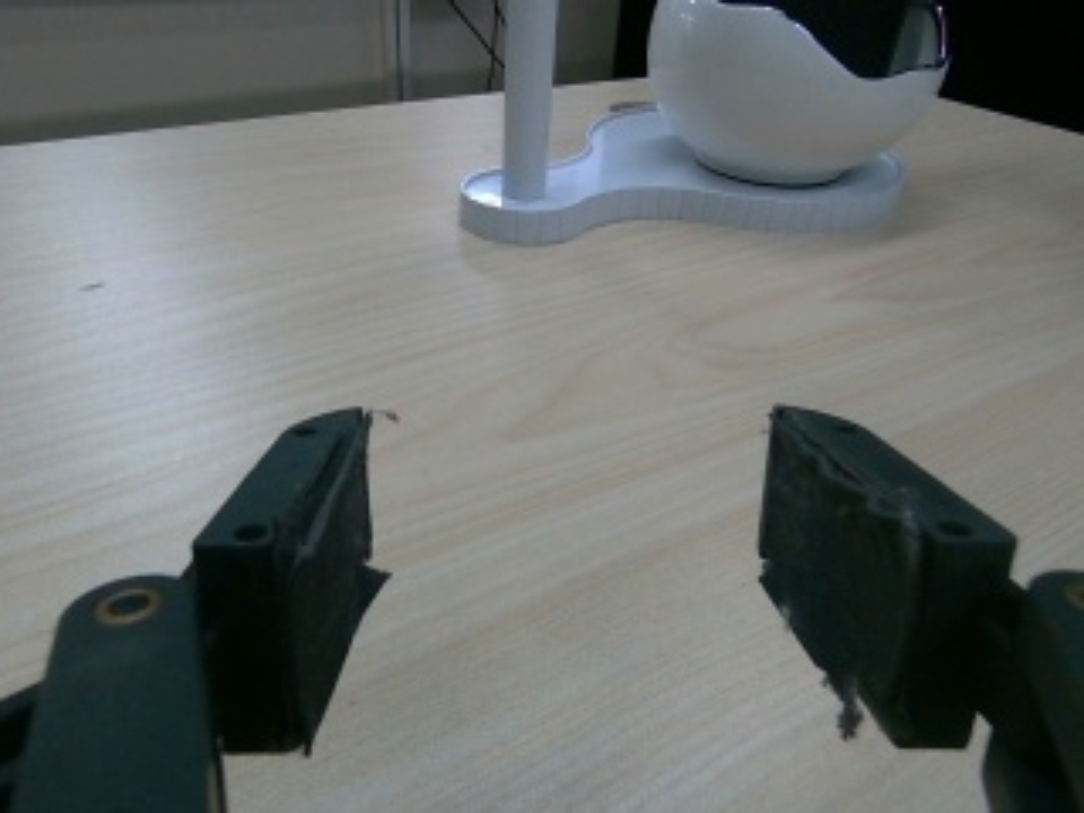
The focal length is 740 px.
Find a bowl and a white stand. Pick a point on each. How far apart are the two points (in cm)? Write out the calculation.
Bowl: at (777, 116), depth ~ 31.6 cm
White stand: at (638, 177), depth ~ 35.5 cm
Offset across the image ~ 5.5 cm
Depth offset = 35.5 - 31.6 = 3.9 cm
Total distance = sqrt(offset across the image**2 + depth offset**2) = sqrt(5.5**2 + 3.9**2) = 6.7 cm
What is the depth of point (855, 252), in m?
0.331
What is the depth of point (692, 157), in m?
0.385
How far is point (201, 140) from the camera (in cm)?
42.5
